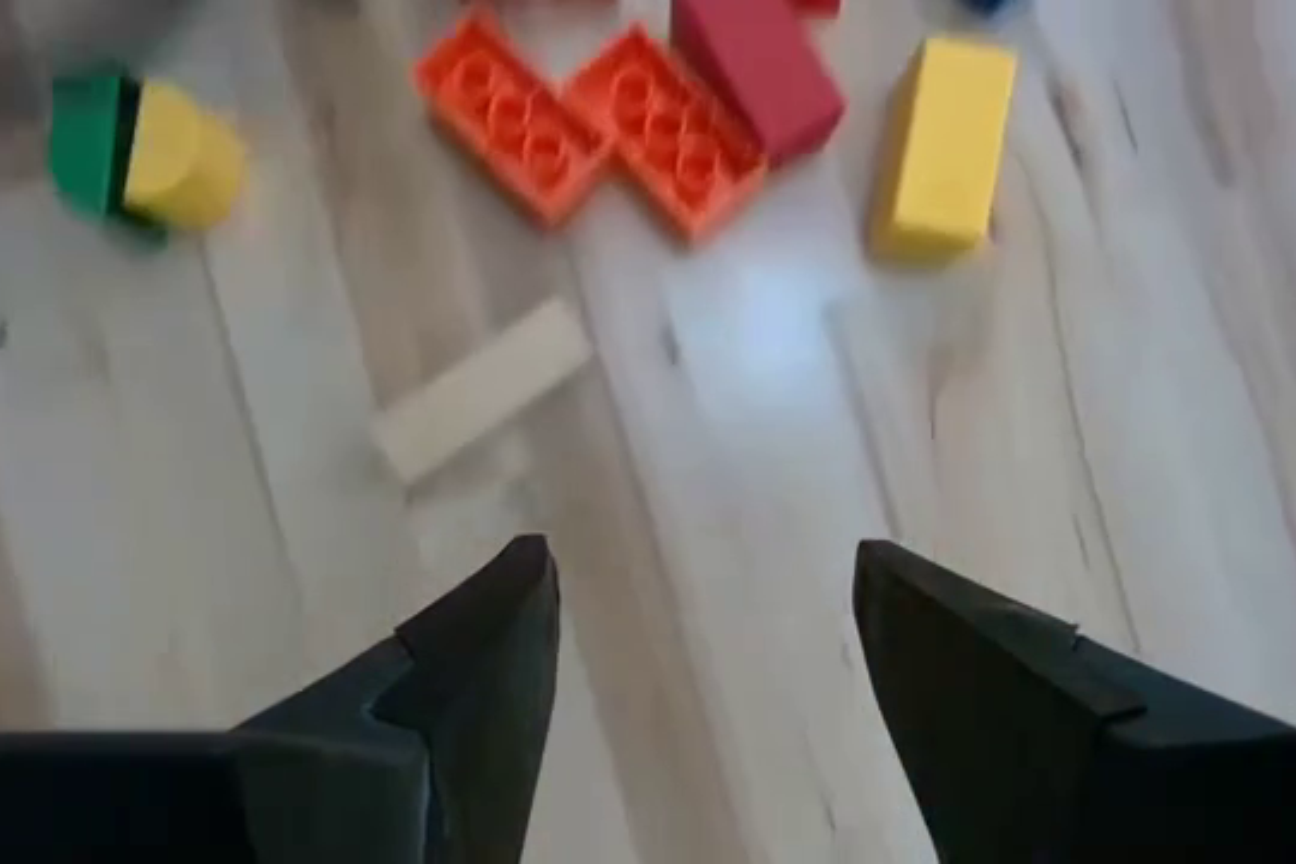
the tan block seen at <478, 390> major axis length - 0.08m
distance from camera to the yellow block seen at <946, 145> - 0.24m
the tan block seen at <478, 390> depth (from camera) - 0.25m
